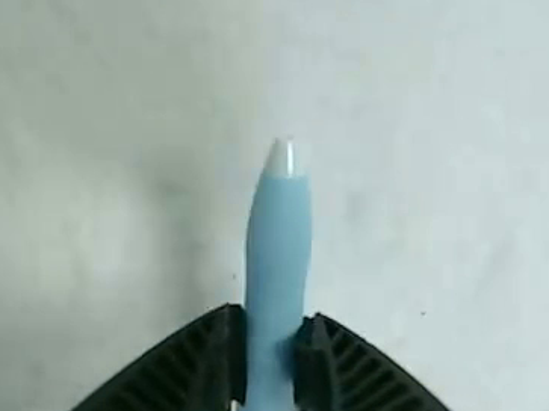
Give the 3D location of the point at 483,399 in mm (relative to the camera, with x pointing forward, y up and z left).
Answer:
(164, -48, -51)

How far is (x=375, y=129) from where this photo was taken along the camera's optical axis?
146 millimetres

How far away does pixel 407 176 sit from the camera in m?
0.149

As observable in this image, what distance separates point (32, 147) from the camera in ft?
0.490

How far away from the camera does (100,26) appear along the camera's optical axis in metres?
0.142

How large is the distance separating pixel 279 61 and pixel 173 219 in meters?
0.042

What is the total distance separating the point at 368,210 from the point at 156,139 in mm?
49

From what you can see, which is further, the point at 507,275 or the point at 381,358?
the point at 507,275

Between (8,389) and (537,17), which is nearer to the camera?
(537,17)

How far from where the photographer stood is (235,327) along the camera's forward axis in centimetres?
13.0

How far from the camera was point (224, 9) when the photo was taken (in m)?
0.140

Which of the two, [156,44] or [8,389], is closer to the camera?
[156,44]

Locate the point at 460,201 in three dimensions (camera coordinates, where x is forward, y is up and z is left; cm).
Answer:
(15.0, 0.1, -4.1)

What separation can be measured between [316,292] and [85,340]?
5.6 centimetres

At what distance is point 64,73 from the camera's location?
0.475 feet

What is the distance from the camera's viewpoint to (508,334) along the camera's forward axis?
15.9 centimetres

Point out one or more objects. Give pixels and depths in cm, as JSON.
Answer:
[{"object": "blue pen", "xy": [276, 225], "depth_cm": 12.8}]

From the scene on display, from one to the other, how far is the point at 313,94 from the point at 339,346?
5.3cm
